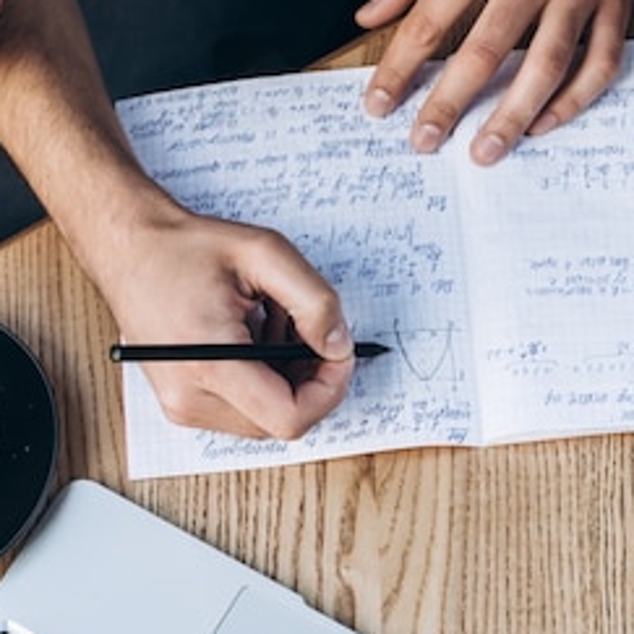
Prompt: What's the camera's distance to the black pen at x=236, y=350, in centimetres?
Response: 105.4 centimetres

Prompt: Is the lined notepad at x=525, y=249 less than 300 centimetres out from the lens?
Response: yes

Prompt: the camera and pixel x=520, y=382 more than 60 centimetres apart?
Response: yes

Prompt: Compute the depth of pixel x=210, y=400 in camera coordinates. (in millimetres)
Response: 1070 millimetres

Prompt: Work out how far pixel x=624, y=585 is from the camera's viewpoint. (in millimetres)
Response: 1066 millimetres

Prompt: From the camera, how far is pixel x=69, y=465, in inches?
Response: 42.9 inches

